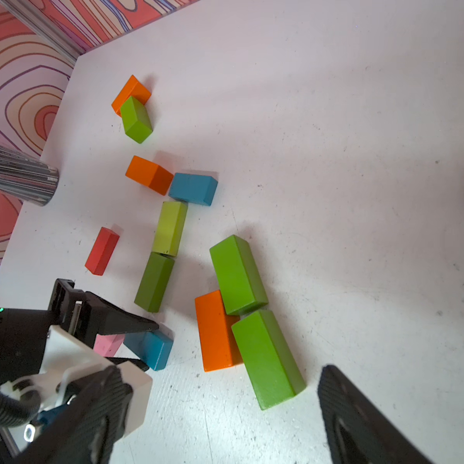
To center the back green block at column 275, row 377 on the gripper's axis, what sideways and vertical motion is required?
3.7 cm right / 8.6 cm down
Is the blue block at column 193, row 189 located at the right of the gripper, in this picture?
no
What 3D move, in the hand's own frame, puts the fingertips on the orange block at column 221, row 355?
0.3 cm left / 9.5 cm down / 8.8 cm forward
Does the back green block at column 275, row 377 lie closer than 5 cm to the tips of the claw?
no
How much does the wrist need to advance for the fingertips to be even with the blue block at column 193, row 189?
22.8 cm
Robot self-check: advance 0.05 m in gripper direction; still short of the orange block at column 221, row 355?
yes
